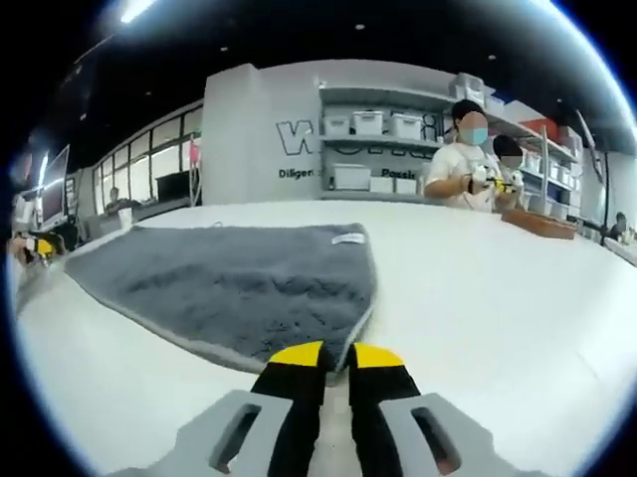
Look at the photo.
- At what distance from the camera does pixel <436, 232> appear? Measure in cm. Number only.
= 44.0
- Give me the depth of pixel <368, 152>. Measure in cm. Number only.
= 237.7
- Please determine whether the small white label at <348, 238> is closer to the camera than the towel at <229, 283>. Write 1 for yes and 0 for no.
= 0
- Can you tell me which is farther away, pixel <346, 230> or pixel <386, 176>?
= pixel <386, 176>
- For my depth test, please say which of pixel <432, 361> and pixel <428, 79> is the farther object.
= pixel <428, 79>
